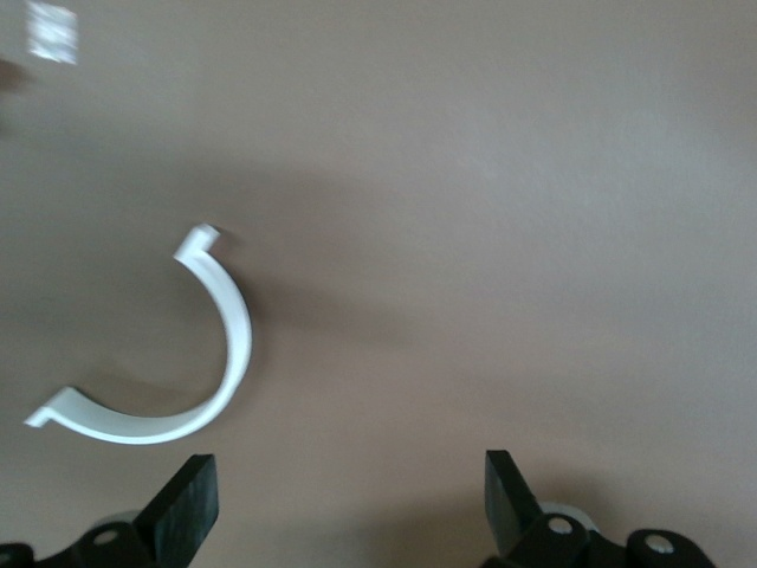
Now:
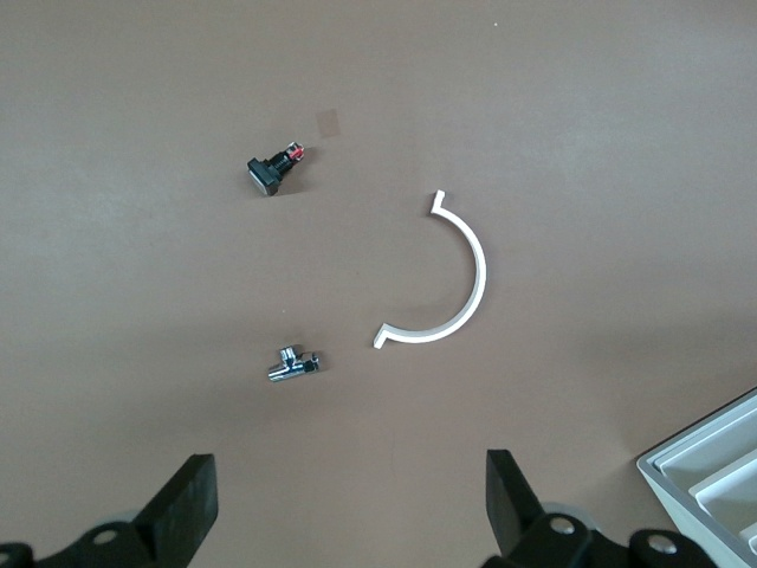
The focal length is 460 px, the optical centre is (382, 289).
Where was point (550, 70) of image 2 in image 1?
[452, 106]
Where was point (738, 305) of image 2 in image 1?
hidden
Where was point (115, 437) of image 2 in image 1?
out of view
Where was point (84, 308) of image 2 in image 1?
out of view
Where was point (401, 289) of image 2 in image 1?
[113, 347]
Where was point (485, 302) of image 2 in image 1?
[235, 408]
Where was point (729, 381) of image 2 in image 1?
out of view
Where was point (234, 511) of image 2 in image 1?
out of view
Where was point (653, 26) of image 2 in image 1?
[627, 107]
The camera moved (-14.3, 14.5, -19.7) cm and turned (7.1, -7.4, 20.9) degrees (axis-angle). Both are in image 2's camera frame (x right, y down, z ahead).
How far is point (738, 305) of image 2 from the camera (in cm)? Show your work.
Match in image 1: hidden, so can't triangulate
Depth: about 54.1 cm
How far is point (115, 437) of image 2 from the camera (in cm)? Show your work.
Match in image 1: out of view, so can't triangulate
Depth: about 57.3 cm
